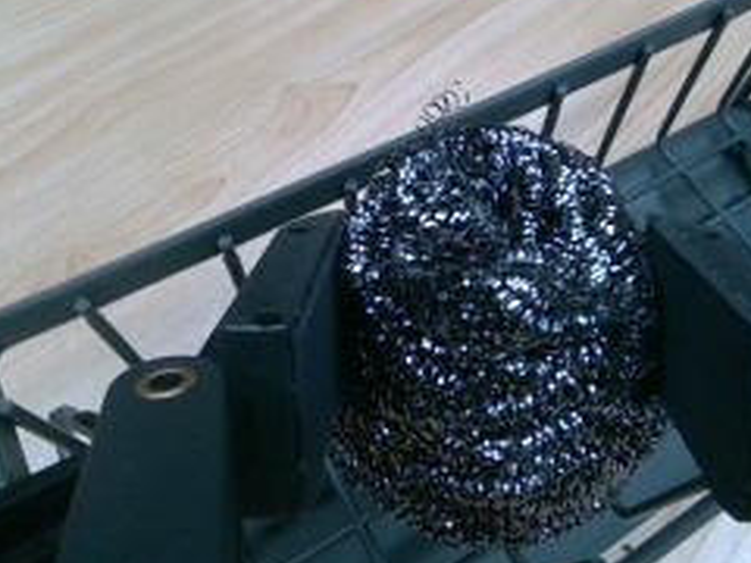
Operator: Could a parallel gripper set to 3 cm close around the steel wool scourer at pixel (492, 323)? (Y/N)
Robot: N.
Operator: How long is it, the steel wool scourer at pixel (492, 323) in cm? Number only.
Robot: 6.2
